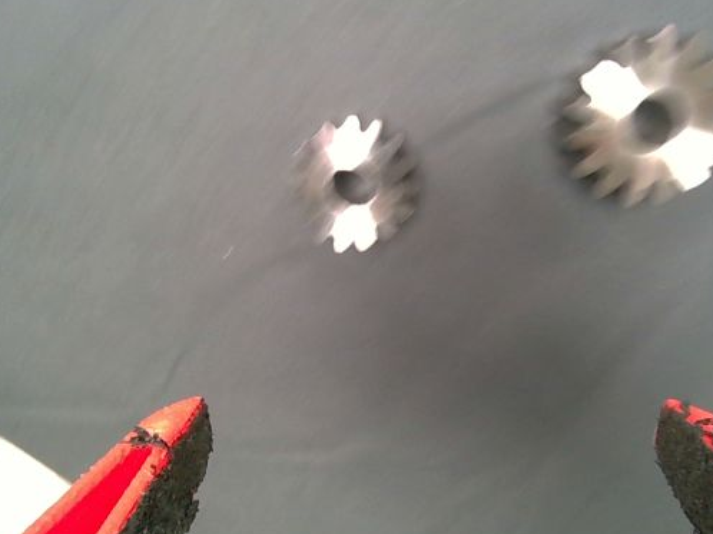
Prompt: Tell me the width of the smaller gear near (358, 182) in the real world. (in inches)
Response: About 1.5 in

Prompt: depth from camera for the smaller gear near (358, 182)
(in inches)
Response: About 7.2 in

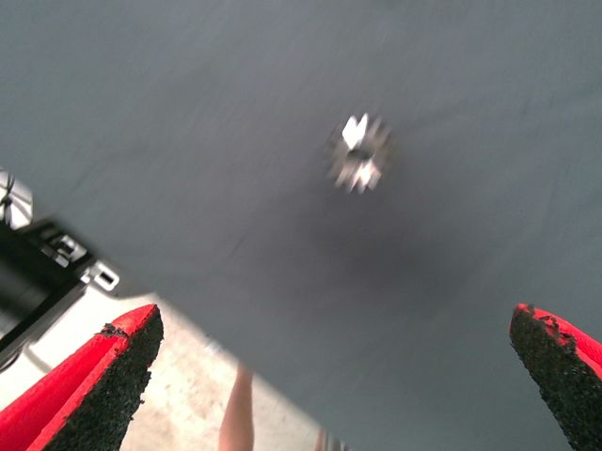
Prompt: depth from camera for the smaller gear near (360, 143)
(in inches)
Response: About 8.9 in

